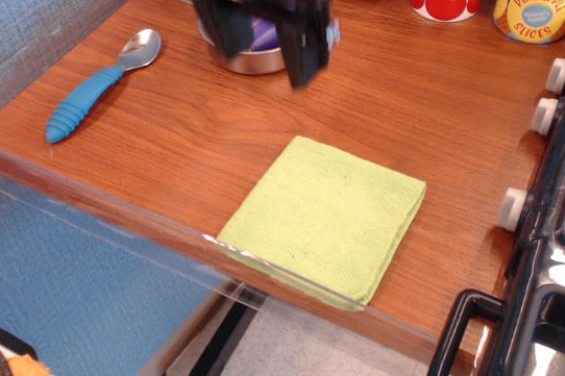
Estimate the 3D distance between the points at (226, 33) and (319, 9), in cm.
8.2
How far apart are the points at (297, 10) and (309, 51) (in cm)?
2.3
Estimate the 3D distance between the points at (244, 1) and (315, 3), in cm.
5.7
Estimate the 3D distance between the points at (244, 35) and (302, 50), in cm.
7.3
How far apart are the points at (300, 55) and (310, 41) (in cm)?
0.9
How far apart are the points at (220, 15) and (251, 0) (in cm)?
2.7
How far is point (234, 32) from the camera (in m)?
0.381
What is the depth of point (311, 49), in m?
0.335
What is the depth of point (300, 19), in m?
0.323
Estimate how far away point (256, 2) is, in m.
0.346
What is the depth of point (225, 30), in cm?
37.5
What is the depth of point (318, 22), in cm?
32.1
